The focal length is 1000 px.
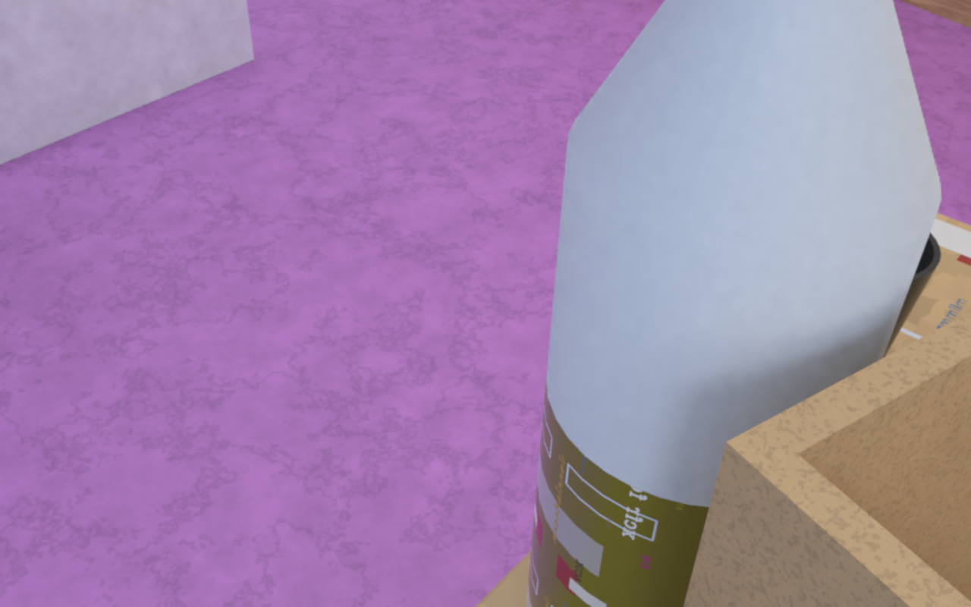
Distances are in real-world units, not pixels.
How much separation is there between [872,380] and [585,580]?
12.7cm

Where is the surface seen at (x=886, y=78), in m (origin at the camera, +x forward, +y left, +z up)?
(0.205, -0.082, 0.046)

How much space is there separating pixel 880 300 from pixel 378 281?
1.48 metres

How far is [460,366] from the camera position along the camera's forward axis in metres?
1.52

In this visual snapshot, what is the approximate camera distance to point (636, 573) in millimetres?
279

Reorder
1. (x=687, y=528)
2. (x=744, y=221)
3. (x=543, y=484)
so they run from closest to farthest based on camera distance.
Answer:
1. (x=744, y=221)
2. (x=687, y=528)
3. (x=543, y=484)

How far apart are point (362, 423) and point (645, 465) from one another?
119.7 centimetres

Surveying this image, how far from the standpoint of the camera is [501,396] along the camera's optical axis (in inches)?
57.96

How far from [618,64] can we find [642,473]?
0.335ft

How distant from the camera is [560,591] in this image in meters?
0.31

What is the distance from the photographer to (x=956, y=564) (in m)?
0.30

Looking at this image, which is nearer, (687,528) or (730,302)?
(730,302)

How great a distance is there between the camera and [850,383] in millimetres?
197

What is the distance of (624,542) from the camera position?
0.27m

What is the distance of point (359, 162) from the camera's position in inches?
77.58

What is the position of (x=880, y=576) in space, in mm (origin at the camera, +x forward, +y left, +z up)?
(162, -64, -44)

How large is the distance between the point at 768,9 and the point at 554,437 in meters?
0.13

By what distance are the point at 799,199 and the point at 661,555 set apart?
0.372 ft

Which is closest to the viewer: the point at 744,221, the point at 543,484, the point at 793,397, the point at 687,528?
the point at 744,221

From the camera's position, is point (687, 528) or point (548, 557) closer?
point (687, 528)

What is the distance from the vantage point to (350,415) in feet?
4.71

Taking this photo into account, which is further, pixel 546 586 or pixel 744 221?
pixel 546 586

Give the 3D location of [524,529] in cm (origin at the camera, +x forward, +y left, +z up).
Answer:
(128.5, -5.0, -29.1)
